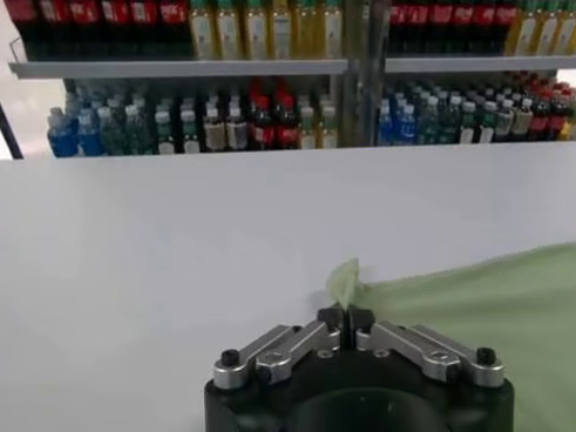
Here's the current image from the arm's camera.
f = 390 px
### What's the depth of pixel 349,251 in this frame in cm? Answer in a sentence.
I'd say 28.2 centimeters.

### Taking 60 centimeters as the threshold, is pixel 123,93 beyond it from the camera? Answer yes or no.
Yes

### Estimate the real-world distance between pixel 78,59 and pixel 246,288. Give it in cm. Tell me briefly.
approx 107.1 centimeters

### Depth reading at pixel 81,283 in cm? Tell me briefly.
Somewhere near 26.1 centimeters.

### I want the one farther from the camera, pixel 246,288 or pixel 155,180. Answer in a sentence.
It's pixel 155,180.

### depth of pixel 78,59
Give it in cm. Tell me briefly.
Roughly 106.9 centimeters from the viewpoint.

